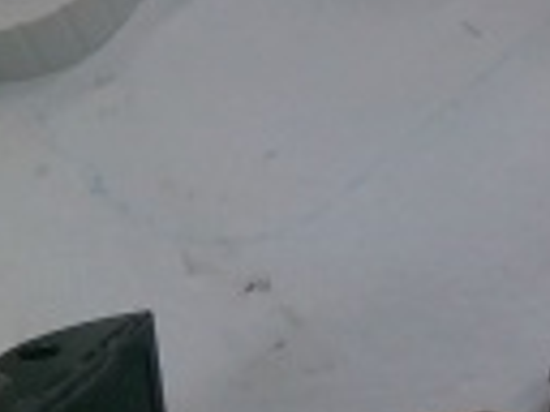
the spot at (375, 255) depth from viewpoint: 7.9 inches
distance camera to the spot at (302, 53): 9.2 inches
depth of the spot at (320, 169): 8.5 inches
